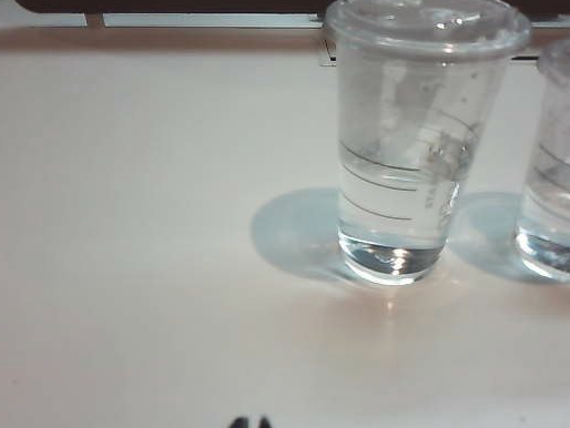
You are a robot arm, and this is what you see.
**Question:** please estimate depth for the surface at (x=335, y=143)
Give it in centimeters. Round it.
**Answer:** The surface at (x=335, y=143) sits about 45 centimeters away.

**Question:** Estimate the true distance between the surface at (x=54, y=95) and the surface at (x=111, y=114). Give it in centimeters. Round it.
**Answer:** Around 8 centimeters, point to point.

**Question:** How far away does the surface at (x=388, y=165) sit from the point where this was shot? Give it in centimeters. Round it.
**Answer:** Approximately 25 centimeters.

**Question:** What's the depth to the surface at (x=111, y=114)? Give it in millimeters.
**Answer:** Its depth is about 496 millimeters.

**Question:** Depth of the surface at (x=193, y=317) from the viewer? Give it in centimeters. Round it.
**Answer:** 28 centimeters or so.

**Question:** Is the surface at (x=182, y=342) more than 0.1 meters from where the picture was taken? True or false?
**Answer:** True

